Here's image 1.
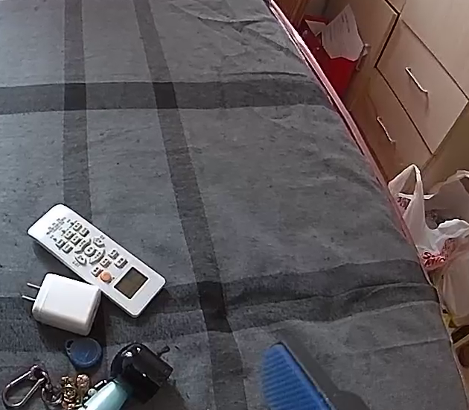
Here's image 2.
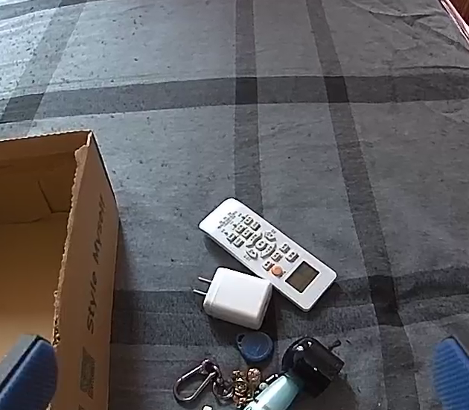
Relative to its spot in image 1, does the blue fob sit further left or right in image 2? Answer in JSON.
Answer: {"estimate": "right"}
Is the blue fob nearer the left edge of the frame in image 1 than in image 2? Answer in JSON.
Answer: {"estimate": "yes"}
